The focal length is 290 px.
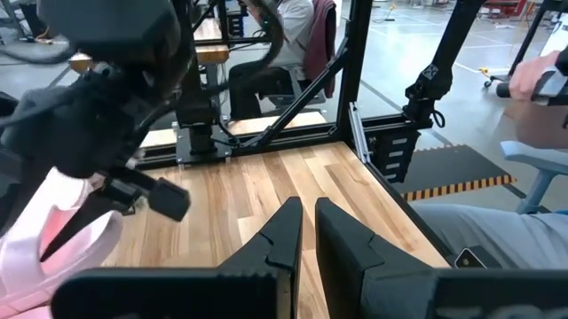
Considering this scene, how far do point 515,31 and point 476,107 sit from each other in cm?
335.3

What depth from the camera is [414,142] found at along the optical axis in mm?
851

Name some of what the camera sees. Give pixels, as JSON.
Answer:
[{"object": "seated person", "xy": [497, 239]}]

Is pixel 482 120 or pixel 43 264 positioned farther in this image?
pixel 482 120

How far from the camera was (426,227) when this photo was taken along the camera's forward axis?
0.54 meters

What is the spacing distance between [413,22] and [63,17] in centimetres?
624.7

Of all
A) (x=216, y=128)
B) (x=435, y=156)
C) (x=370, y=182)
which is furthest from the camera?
(x=435, y=156)

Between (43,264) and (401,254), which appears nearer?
(401,254)

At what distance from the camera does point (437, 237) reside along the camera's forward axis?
0.51 metres

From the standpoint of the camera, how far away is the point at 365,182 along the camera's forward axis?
64.1cm

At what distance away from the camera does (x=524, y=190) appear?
2108 mm

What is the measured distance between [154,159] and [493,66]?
480.1 centimetres

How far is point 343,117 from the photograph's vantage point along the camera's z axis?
746 millimetres

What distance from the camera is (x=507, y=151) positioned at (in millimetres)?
866

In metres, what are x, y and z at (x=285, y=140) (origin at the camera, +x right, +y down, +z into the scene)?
(-0.002, -0.056, 0.750)

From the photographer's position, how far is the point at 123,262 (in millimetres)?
465

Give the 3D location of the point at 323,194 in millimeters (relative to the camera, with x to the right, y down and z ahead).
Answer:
(79, 69, 608)
